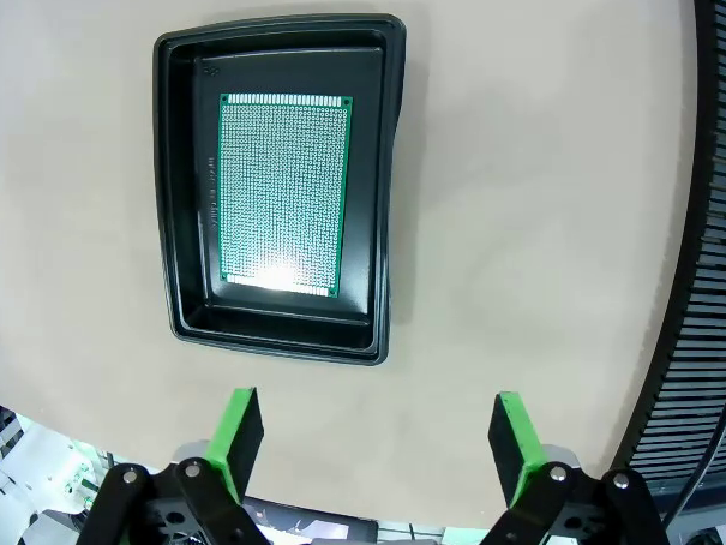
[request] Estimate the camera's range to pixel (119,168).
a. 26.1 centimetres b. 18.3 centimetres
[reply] a. 26.1 centimetres
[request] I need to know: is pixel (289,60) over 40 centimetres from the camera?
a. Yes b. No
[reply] b. No
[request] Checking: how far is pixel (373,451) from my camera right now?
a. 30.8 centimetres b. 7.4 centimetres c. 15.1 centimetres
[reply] a. 30.8 centimetres
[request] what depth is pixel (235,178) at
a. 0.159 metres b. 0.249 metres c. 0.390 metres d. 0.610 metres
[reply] b. 0.249 metres
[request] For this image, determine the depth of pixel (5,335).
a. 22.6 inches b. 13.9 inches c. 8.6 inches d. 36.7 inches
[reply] b. 13.9 inches
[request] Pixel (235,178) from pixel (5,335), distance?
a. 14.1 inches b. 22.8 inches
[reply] a. 14.1 inches
